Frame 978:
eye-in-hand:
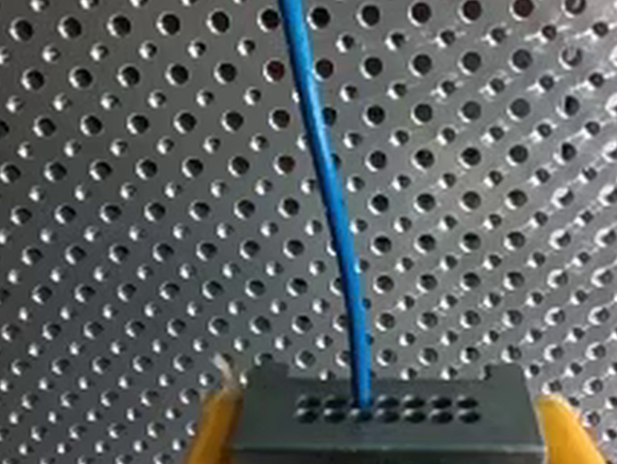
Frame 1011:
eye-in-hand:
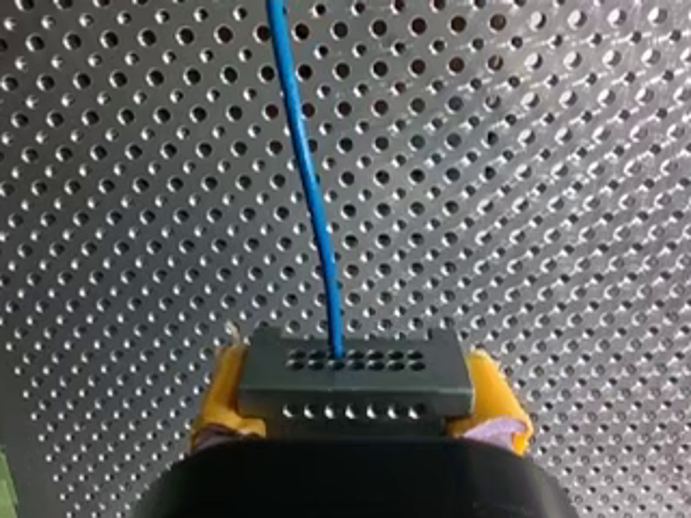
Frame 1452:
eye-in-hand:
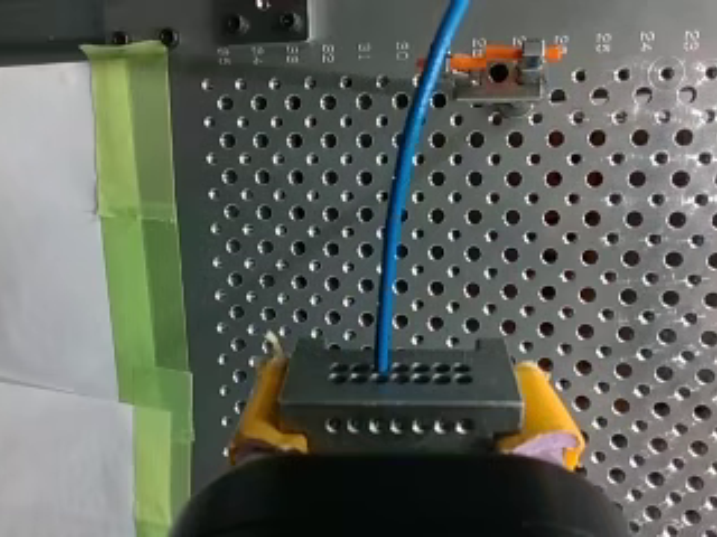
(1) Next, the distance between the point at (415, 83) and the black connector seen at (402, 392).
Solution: 10.8 inches.
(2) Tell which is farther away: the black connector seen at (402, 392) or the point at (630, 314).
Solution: The point at (630, 314).
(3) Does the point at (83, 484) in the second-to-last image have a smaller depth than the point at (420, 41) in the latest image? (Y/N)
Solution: N.
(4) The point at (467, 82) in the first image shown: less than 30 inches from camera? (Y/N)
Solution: Y.
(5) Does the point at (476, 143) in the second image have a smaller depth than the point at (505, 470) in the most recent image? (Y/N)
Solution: N.
